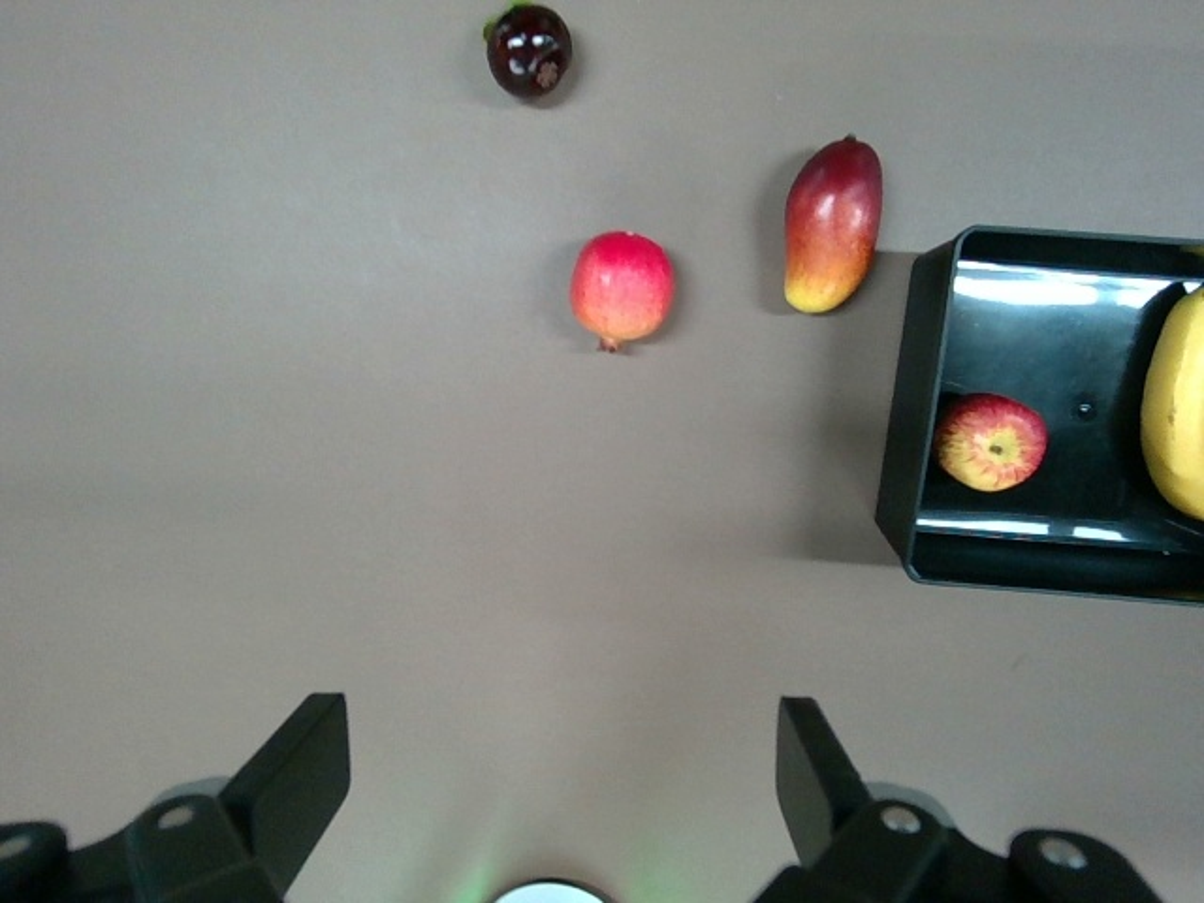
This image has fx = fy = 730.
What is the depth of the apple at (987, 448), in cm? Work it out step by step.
Physical size ≈ 7.0 cm
Opposite edges: (974, 489), (1005, 397)
Size in pixels = √((1005 − 974)² + (489 − 397)²) = 97 px
Distance = focal length × physical size ÷ size in pixels = 730 × 7.0 ÷ 97 = 52.7 cm
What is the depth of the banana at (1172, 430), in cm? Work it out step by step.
Physical size ≈ 15.0 cm
Opposite edges: (1172, 309), (1172, 505)
Size in pixels = 505 − 309 = 196 px
Distance = focal length × physical size ÷ size in pixels = 730 × 15.0 ÷ 196 = 55.9 cm
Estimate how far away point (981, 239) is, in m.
0.50
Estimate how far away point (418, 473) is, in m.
0.62
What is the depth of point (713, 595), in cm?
62.5
